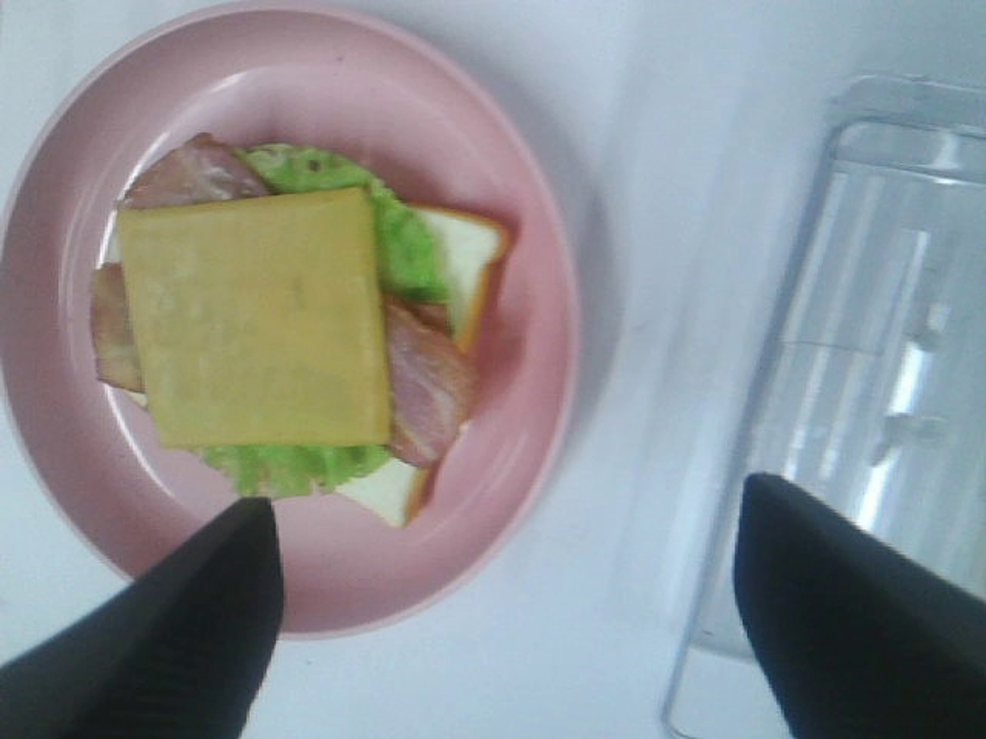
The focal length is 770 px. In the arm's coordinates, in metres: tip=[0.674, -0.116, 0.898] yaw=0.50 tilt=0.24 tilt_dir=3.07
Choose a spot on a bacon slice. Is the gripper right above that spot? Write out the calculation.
Bacon slice: pixel (433, 377)
Going straight down, the gripper lands at: (564, 356)
Gap right in the image ≈ -0.040 m
Gap up in the image ≈ -0.008 m
Image right, in the arm's axes = (cos(yaw), sin(yaw)) = (cos(0.50), sin(0.50)) = (0.878, 0.479)
Image up, in the arm's axes = (-sin(yaw), cos(yaw)) = (-0.479, 0.878)
Move = gap right * image right + gap up * image up = -0.040 * (0.878, 0.479) + (-0.008) * (-0.479, 0.878) = (-0.031, -0.026) m
Target = tip + move = (0.674, -0.116) + (-0.031, -0.026) = (0.643, -0.142) m
Length of the move = sqrt((-0.031)^2 + (-0.026)^2) = 0.040 m
Lined up (within 0.02 m)? 0.040 >= 0.02, so no
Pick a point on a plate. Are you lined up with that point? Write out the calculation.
Plate: pixel (251, 73)
Going straight down, the gripper lands at: (564, 356)
Gap right in the image ≈ -0.110 m
Gap up in the image ≈ 0.084 m
Image right, in the arm's axes = (cos(yaw), sin(yaw)) = (cos(0.50), sin(0.50)) = (0.878, 0.479)
Image up, in the arm's axes = (-sin(yaw), cos(yaw)) = (-0.479, 0.878)
Move = gap right * image right + gap up * image up = -0.110 * (0.878, 0.479) + 0.084 * (-0.479, 0.878) = (-0.137, 0.021) m
Target = tip + move = (0.674, -0.116) + (-0.137, 0.021) = (0.537, -0.095) m
Length of the move = sqrt((-0.137)^2 + 0.021^2) = 0.139 m
Lined up (within 0.02 m)? 0.139 >= 0.02, so no
